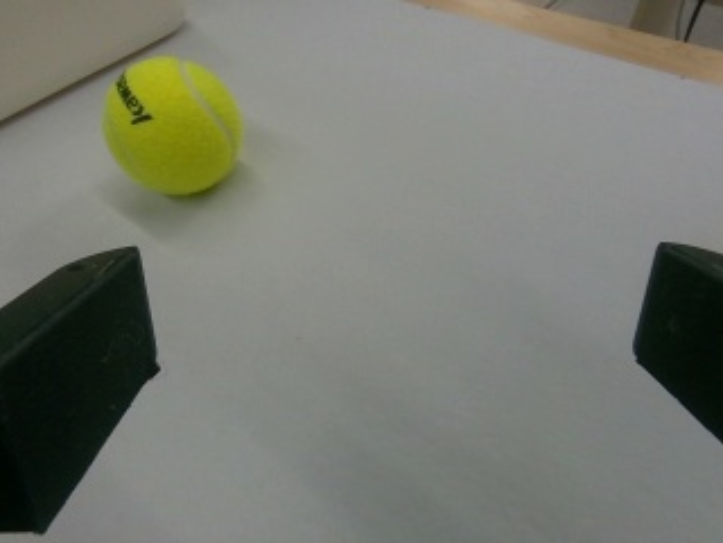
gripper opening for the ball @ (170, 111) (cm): 6.3
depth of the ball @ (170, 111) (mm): 220
